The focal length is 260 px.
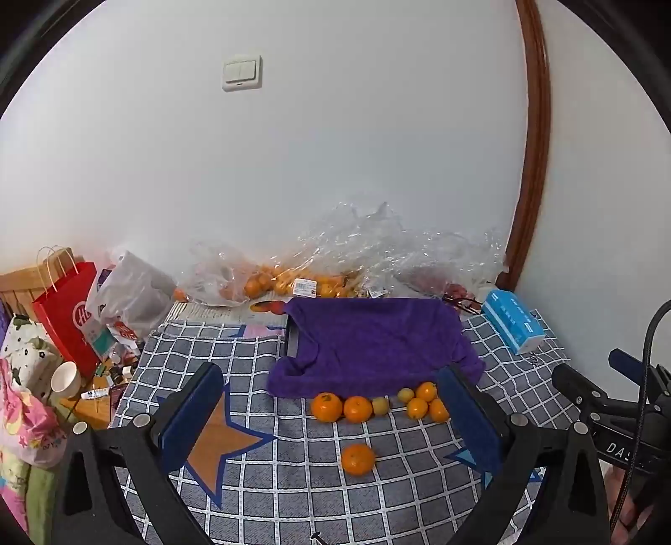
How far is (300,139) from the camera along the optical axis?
1.621ft

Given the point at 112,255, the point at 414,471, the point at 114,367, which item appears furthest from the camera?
the point at 112,255

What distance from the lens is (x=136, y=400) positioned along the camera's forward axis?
0.986ft

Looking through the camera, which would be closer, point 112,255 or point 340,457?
point 340,457

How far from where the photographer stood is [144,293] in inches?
20.04

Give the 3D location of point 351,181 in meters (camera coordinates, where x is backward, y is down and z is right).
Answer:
(-0.557, -0.251, 0.048)

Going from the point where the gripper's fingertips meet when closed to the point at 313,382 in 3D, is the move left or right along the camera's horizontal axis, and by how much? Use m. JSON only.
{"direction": "left", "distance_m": 0.025}

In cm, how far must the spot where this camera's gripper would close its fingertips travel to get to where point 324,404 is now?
22.4

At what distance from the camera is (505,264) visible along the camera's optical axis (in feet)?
1.868

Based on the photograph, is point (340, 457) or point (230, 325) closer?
point (340, 457)

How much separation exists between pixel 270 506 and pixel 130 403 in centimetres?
27.3

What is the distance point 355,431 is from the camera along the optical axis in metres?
0.316

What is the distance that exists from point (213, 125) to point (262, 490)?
671mm

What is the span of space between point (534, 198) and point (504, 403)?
1.944 ft

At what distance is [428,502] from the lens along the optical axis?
21.7 centimetres

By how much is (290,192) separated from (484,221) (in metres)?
0.541

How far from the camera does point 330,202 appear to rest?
0.579m

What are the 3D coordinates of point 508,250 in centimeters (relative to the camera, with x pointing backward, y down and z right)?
(-67.1, -12.6, 56.3)

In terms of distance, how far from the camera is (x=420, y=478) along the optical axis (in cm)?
24.6

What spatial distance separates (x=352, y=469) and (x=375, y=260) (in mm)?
421

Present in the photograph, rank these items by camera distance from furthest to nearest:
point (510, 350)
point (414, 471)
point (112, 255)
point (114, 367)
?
point (112, 255), point (114, 367), point (510, 350), point (414, 471)

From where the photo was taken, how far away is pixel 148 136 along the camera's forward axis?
42.6cm

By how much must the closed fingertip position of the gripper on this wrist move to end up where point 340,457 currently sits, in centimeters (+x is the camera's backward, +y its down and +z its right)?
(-15.0, 17.9, 1.3)

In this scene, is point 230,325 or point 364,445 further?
point 230,325

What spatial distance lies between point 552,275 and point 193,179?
38.34 inches

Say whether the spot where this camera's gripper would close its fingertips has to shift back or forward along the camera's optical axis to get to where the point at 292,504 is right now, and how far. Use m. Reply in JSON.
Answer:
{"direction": "forward", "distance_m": 0.087}

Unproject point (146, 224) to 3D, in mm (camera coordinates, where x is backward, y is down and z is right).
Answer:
(-544, -177, -490)
